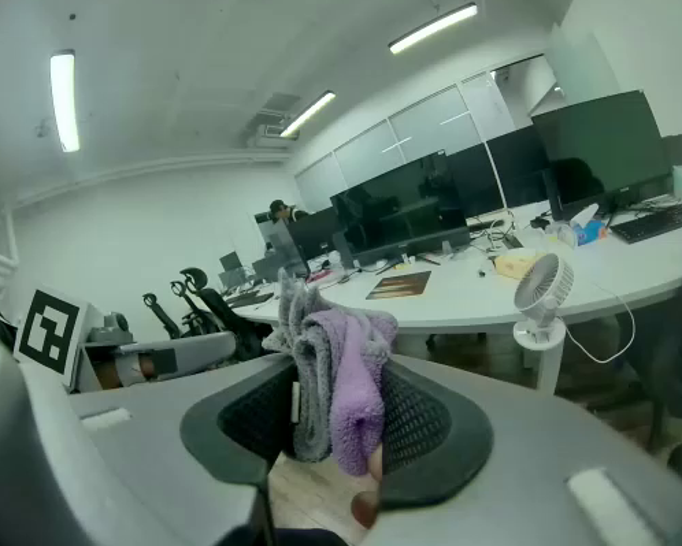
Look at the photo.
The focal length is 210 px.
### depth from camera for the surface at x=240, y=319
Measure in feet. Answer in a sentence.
Its depth is about 4.8 feet.

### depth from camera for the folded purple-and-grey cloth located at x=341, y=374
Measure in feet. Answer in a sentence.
Its depth is about 0.3 feet.

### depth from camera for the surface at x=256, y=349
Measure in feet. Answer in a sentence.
Its depth is about 4.9 feet.

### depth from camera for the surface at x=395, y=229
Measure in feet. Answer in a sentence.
Its depth is about 3.3 feet.

